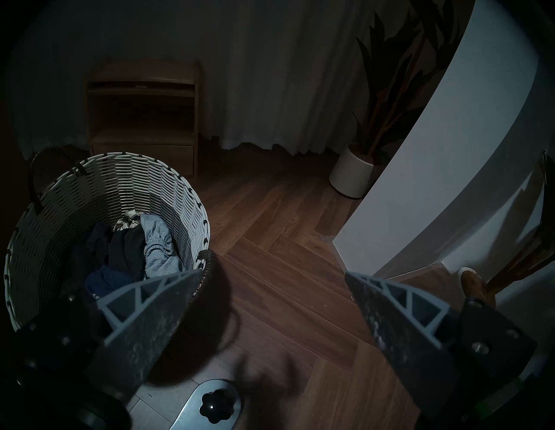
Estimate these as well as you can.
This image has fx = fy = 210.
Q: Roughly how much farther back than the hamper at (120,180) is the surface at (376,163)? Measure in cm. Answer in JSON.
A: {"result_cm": 54}
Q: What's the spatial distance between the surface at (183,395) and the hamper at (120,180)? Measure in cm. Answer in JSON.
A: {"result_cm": 50}
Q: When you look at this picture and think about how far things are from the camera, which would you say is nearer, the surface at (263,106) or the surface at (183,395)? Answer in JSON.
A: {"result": "surface at (183,395)"}
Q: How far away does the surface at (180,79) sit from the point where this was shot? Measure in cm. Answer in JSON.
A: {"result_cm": 68}
